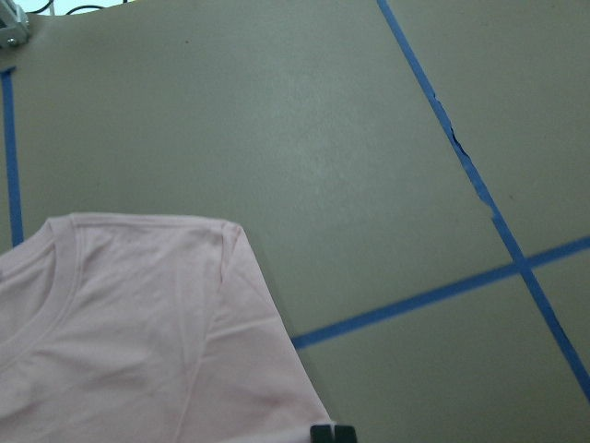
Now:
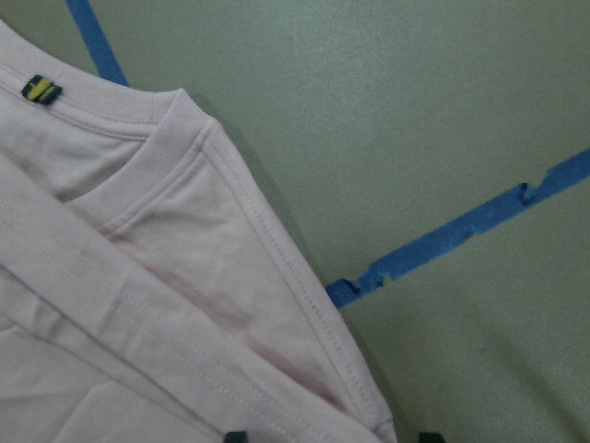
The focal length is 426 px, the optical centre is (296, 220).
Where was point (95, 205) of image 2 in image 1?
out of view
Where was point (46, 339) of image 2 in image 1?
out of view
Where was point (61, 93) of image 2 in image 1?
out of view
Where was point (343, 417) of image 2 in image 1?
out of view
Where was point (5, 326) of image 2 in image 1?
out of view
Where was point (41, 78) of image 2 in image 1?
out of view
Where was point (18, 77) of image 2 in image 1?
out of view
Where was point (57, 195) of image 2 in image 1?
out of view
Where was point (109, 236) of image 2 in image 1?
out of view
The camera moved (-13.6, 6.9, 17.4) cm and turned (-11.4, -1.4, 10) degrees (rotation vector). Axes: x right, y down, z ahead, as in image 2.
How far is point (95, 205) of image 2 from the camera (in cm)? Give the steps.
Match in image 1: out of view, so can't triangulate
Estimated depth ≈ 18.4 cm
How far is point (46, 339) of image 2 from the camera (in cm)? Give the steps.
Match in image 1: out of view, so can't triangulate
Estimated depth ≈ 17.5 cm
